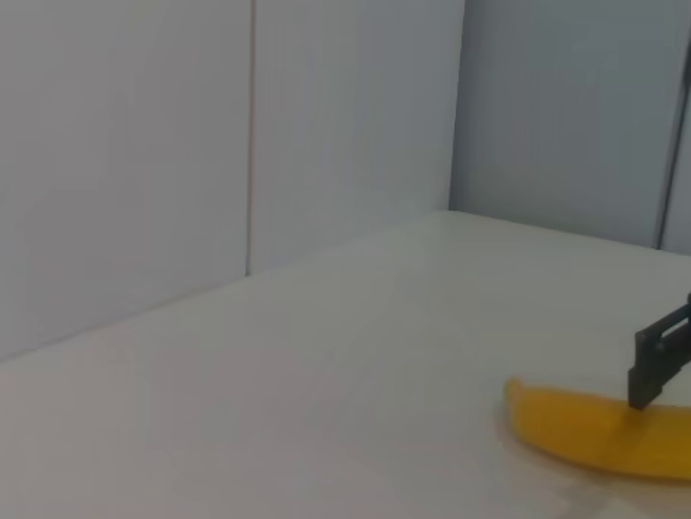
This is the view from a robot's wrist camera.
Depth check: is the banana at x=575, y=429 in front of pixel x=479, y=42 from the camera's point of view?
yes
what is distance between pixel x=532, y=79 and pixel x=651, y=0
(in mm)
about 159 millimeters
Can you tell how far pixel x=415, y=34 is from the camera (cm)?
about 96.1 centimeters
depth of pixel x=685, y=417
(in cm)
about 49.5 centimeters
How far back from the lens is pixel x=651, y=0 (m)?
about 0.944 meters
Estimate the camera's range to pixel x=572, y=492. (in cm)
about 47.6 centimeters
